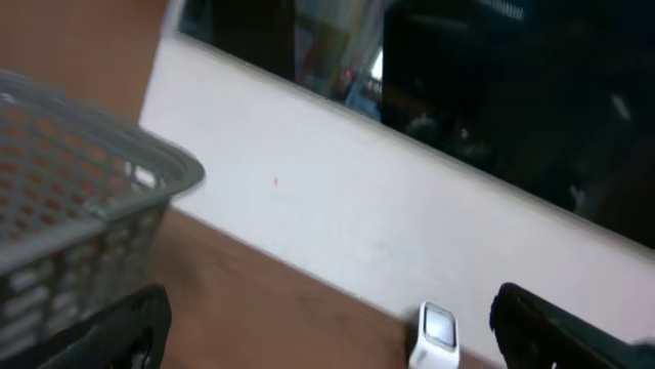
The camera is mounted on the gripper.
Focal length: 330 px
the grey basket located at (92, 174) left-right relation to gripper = Left.
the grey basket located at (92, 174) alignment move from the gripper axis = 11.4 inches left and 3.6 inches down.
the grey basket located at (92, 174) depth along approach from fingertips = 11.5 inches.
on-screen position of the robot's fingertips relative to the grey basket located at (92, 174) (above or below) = Below.
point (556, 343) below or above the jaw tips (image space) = Below.
